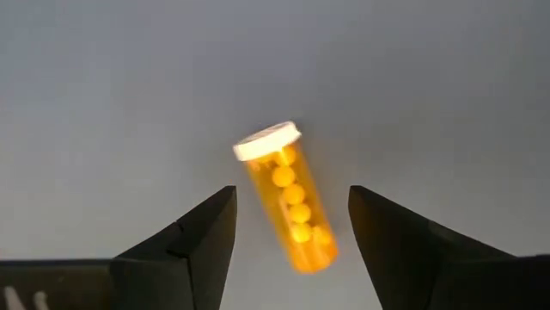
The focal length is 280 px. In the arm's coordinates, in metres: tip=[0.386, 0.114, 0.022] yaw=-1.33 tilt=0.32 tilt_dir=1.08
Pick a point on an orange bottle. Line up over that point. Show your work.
Orange bottle: pixel (288, 197)
Going straight down, the gripper lands at: (303, 194)
Offset right in the image ≈ -0.005 m
Offset up in the image ≈ -0.001 m
Image right, in the arm's axes = (cos(yaw), sin(yaw)) = (cos(-1.33), sin(-1.33)) = (0.238, -0.971)
Image up, in the arm's axes = (-sin(yaw), cos(yaw)) = (0.971, 0.238)
Move = offset right · image right + offset up · image up = -0.005 · (0.238, -0.971) + (-0.001) · (0.971, 0.238) = (-0.002, 0.005) m
Goal = tip + move = (0.386, 0.114) + (-0.002, 0.005) = (0.384, 0.119) m
Distance to move = √((-0.002)² + 0.005²) = 0.005 m
Lined up before the move (within 0.02 m)? 0.005 < 0.02, so yes
